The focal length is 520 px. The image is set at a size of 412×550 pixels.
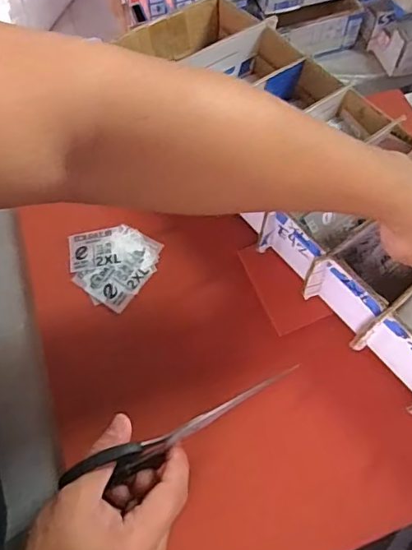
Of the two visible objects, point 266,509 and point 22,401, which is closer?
point 266,509

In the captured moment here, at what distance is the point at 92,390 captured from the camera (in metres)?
0.472

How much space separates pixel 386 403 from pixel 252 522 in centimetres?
14.3

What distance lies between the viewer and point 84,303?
1.610ft

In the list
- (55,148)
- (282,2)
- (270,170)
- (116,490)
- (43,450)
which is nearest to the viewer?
(55,148)

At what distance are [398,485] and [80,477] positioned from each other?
0.243 m

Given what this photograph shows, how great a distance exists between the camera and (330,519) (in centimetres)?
42.0

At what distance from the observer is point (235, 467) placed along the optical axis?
0.439 meters

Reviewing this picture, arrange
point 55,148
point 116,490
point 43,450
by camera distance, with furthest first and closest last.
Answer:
point 43,450
point 116,490
point 55,148

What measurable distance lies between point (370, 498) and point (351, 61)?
630 millimetres

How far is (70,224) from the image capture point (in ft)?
1.712

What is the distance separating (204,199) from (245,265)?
21.0 centimetres

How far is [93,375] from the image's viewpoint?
0.475 metres

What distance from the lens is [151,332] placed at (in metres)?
0.480

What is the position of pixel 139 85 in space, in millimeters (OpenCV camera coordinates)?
(-30, -87, 227)

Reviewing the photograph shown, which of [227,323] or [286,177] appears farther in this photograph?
[227,323]

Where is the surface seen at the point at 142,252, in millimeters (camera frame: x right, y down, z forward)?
(-61, -24, 507)

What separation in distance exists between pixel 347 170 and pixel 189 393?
9.77 inches

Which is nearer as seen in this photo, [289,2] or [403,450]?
[403,450]

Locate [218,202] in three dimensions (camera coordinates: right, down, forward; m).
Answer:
(0.007, -0.043, 0.295)

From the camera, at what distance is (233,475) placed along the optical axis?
0.436 m

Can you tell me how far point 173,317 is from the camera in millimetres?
481

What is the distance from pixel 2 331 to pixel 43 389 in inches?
2.79
